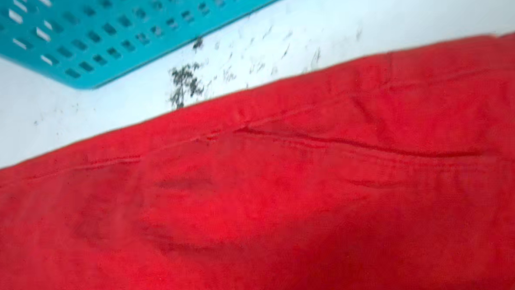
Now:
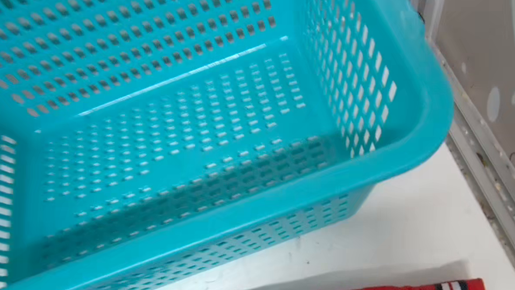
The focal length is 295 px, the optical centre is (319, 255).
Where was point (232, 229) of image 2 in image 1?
out of view
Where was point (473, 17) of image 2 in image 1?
out of view
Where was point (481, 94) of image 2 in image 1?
out of view
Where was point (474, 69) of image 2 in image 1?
out of view
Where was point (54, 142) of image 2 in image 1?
out of view
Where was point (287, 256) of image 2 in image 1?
out of view
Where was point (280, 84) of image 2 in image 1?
out of view
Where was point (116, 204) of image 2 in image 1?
out of view
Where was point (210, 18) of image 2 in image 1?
out of view
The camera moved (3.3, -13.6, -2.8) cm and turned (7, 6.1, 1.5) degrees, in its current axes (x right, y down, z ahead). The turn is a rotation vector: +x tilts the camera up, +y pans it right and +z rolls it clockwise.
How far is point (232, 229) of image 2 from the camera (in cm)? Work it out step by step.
Match in image 1: out of view, so can't triangulate
Estimated depth ≈ 12.1 cm
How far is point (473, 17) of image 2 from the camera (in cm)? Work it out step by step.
Match in image 1: out of view, so can't triangulate
Estimated depth ≈ 26.2 cm
